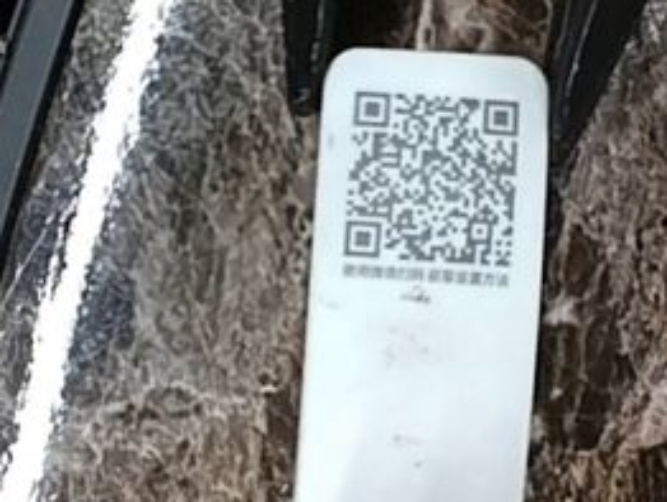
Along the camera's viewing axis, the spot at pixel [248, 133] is fifteen centimetres out.
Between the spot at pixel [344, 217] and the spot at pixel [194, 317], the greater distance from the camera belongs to the spot at pixel [194, 317].
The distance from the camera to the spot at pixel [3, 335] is fifteen centimetres.
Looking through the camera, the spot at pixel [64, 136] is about fifteen centimetres away.
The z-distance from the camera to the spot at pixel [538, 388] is fifteen centimetres.
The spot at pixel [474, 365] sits thirteen centimetres from the camera.
